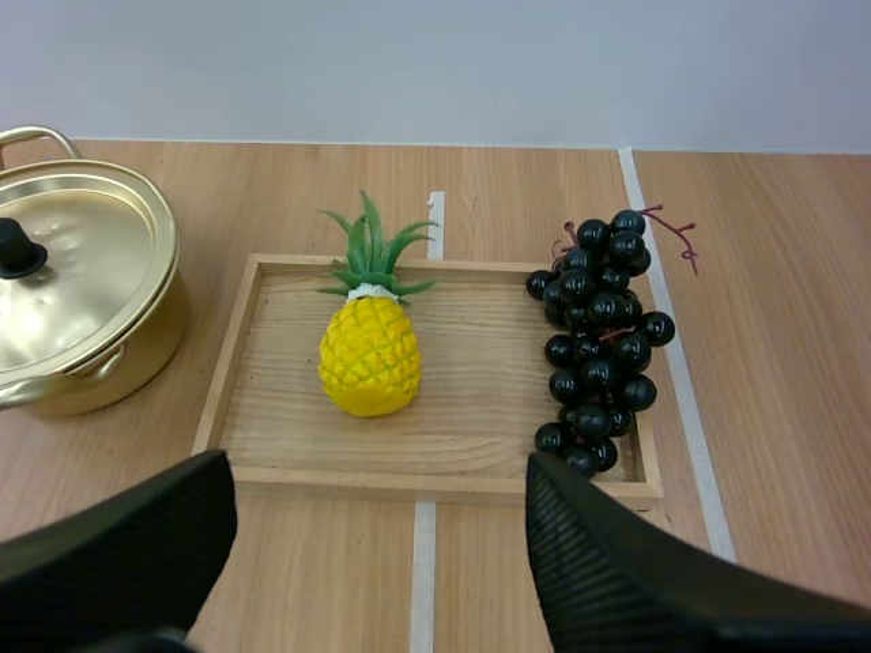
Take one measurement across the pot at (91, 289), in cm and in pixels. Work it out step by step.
True size ≈ 16.2 cm
Edges: (93, 161), (93, 408)
Size in pixels = 408 - 161 = 247 px
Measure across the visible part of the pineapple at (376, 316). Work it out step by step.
True size ≈ 12.1 cm
Edges: (373, 416), (379, 220)
Size in pixels = √((379 - 373)² + (416 - 220)²) = 196 px
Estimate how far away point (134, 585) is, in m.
0.080
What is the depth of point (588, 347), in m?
0.307
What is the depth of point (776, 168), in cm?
45.3
